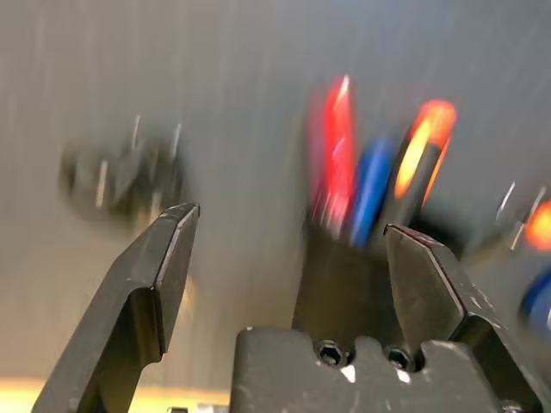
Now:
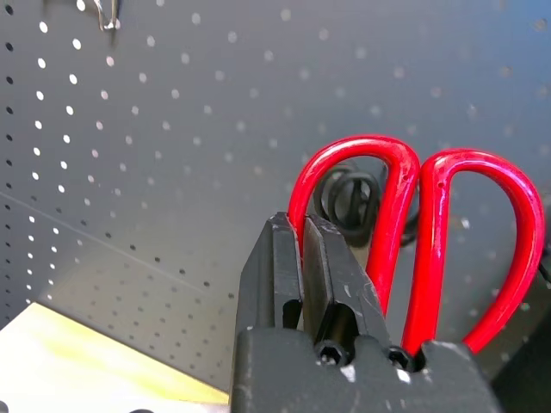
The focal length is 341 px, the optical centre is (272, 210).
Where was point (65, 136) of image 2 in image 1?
out of view
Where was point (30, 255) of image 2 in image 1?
out of view
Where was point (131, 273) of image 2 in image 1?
out of view
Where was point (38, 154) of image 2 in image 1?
out of view
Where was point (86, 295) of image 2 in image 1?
out of view
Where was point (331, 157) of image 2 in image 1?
moved
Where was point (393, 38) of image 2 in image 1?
[63, 42]
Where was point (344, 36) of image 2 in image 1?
[18, 53]
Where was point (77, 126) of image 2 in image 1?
out of view
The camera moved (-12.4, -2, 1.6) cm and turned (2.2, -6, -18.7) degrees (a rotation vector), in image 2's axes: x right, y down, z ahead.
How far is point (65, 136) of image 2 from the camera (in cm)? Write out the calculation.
Same point in image 1: out of view, so can't triangulate
Depth ≈ 25.4 cm
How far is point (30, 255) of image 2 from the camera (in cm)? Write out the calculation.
Same point in image 1: out of view, so can't triangulate
Depth ≈ 32.8 cm
